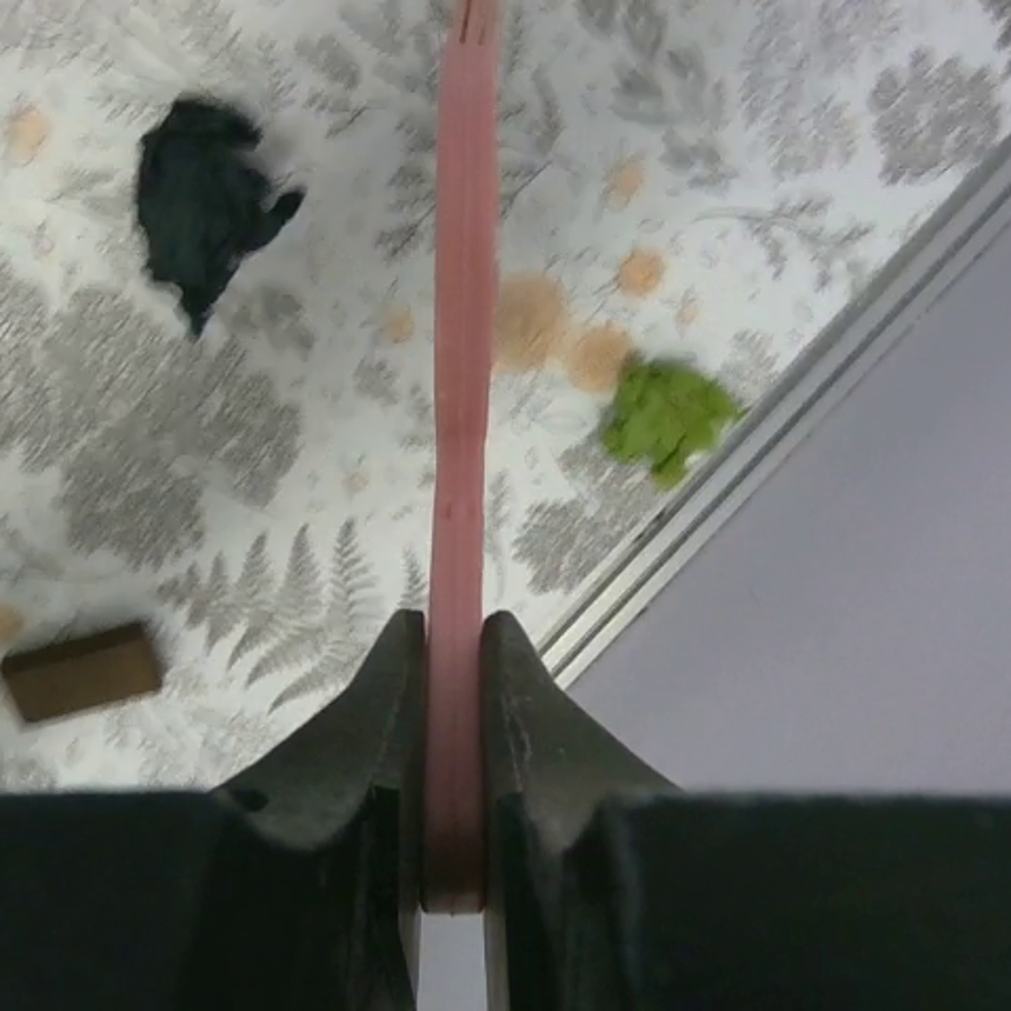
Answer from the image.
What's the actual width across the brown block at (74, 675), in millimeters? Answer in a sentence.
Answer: The brown block at (74, 675) is approximately 29 mm in width.
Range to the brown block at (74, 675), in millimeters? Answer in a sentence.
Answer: The estimated depth of the brown block at (74, 675) from the camera is 378 mm.
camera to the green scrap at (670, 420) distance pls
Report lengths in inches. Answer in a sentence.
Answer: The green scrap at (670, 420) is at a depth of 15.7 in.
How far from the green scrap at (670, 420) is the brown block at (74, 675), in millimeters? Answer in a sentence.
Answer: Going straight from the brown block at (74, 675) to the green scrap at (670, 420) covers 275 mm.
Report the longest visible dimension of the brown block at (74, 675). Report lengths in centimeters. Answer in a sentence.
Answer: The longest measurement of the brown block at (74, 675) is around 6.0 cm.
